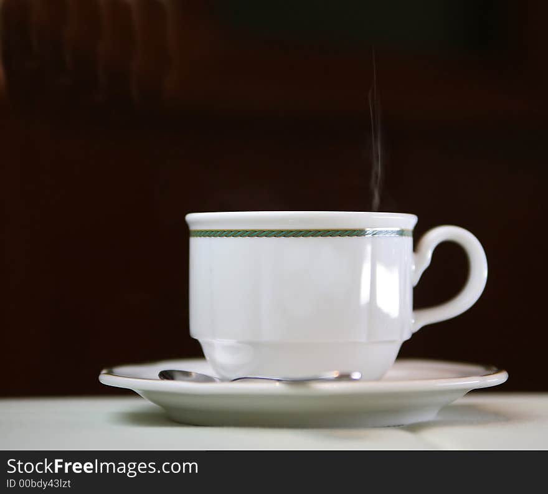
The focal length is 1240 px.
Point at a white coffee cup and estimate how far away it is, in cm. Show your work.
Pixel: (313, 288)
Endpoints: (191, 298), (485, 278)
Span in pixels = sqrt((485 - 191)**2 + (298 - 278)**2) = 295 px
Physical span ~ 11.0 cm
Distance = focal length * physical span / span in pixels = 1240 * 11.0 / 295 = 46.2 cm
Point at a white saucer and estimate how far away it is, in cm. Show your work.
Pixel: (307, 399)
Endpoints: (105, 384), (507, 377)
Span in pixels = sqrt((507 - 105)**2 + (384 - 377)**2) = 402 px
Physical span ~ 14.3 cm
Distance = focal length * physical span / span in pixels = 1240 * 14.3 / 402 = 44.1 cm
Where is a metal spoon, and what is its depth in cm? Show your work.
Pixel: (212, 379)
Endpoints: (158, 375), (360, 377)
Span in pixels = sqrt((360 - 158)**2 + (377 - 375)**2) = 202 px
Physical span ~ 7.5 cm
Distance = focal length * physical span / span in pixels = 1240 * 7.5 / 202 = 46.0 cm
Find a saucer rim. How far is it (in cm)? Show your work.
Pixel: (310, 389)
Endpoints: (101, 382), (506, 379)
Span in pixels = sqrt((506 - 101)**2 + (382 - 379)**2) = 405 px
Physical span ~ 14.2 cm
Distance = focal length * physical span / span in pixels = 1240 * 14.2 / 405 = 43.5 cm
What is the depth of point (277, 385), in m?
0.433
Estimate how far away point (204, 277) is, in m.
0.480
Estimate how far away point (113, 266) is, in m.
0.596
